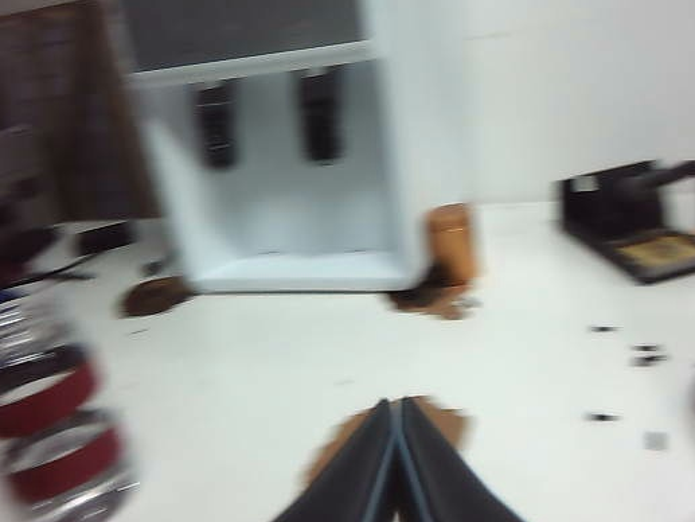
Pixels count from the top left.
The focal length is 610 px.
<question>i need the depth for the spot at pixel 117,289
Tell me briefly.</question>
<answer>Estimated at 0.701 metres.</answer>
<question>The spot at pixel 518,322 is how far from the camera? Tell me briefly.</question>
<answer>About 0.482 metres from the camera.</answer>
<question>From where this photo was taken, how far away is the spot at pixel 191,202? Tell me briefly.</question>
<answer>Around 0.618 metres.</answer>
